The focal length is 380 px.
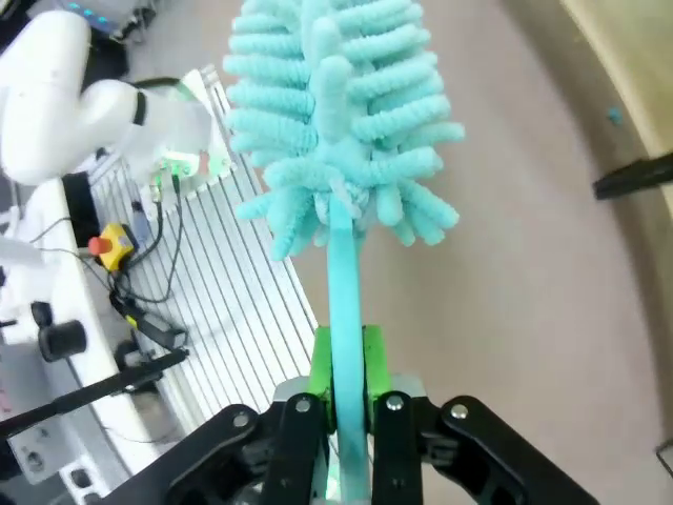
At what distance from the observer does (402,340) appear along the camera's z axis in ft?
1.536

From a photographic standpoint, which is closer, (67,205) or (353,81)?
(353,81)

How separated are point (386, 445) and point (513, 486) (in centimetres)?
3.2

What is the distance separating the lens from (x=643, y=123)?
0.227m

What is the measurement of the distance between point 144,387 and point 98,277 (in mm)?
281

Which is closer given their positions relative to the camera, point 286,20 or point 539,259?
point 286,20

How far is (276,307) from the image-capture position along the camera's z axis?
26.52 inches

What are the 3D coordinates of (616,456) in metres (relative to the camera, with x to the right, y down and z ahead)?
(0.394, 0.275, 0.377)

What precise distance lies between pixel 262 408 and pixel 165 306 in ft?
0.971

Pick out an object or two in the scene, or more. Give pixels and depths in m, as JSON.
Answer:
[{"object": "duster", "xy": [338, 104], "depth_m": 0.096}]

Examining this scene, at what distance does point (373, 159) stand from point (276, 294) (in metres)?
0.585

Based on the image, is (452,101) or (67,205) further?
(67,205)

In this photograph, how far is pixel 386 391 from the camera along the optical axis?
0.102m

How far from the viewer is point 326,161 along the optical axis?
0.105m

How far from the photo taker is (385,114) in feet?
0.325

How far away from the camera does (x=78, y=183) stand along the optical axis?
2.658ft

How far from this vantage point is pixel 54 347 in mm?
642

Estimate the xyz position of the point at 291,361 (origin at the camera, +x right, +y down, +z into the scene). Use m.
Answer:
(-0.080, 0.185, 0.674)
